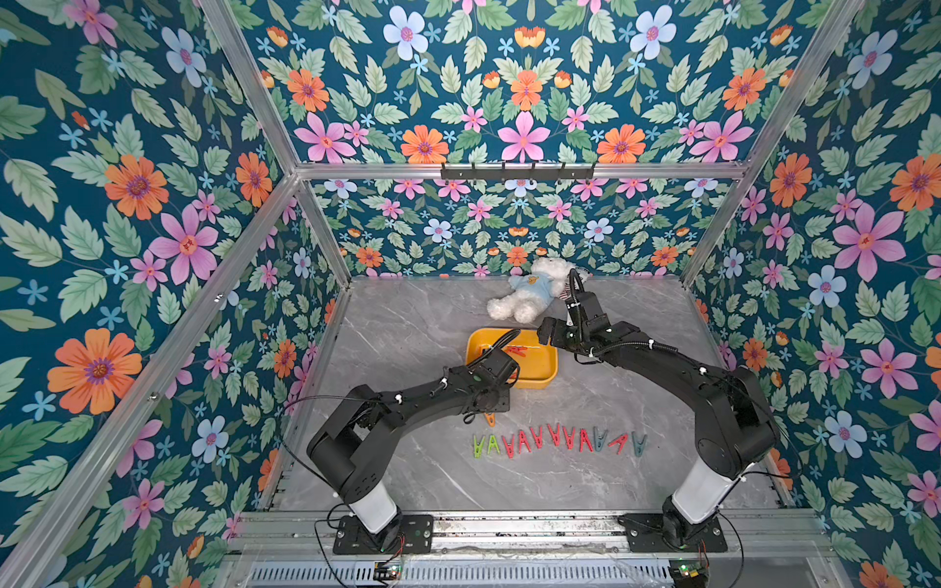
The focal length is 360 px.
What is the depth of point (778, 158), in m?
0.873
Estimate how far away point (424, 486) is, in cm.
81.9
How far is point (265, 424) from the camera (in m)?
0.871
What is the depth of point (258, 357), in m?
0.857
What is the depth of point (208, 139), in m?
0.700
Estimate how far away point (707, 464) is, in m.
0.513
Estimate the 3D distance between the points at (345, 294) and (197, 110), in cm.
64.3
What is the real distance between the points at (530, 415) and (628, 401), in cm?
26.7
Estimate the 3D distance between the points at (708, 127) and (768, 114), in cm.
13.3
